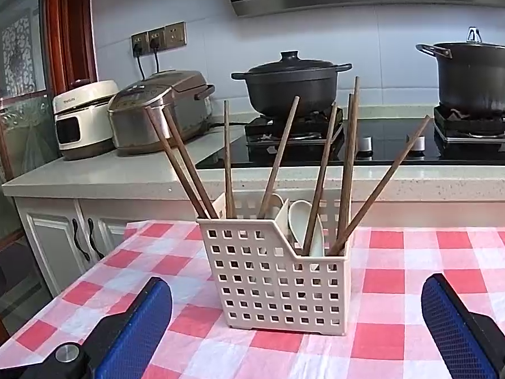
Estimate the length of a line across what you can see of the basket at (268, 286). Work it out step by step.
True size: about 14.9 cm
Edge pixels: (273, 199), (275, 329)
Size in pixels = sqrt((275 - 273)^2 + (329 - 199)^2) = 130 px
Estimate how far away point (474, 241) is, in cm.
51.6
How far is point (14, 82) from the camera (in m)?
1.037
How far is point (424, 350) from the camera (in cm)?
32.7
